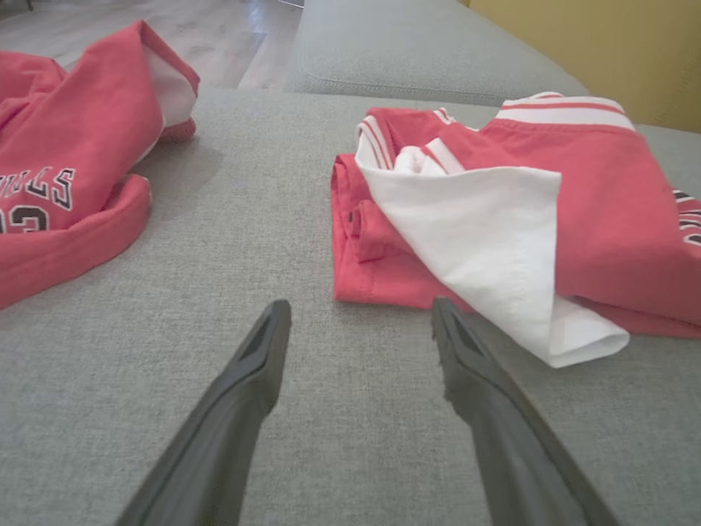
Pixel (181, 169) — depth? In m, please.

0.249 m

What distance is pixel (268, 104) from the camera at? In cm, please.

35.6 cm

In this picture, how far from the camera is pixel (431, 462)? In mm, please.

134 mm

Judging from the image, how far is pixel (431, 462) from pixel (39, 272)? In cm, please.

19.5 cm

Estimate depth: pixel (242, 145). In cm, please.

27.7 cm

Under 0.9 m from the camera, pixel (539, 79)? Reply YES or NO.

YES

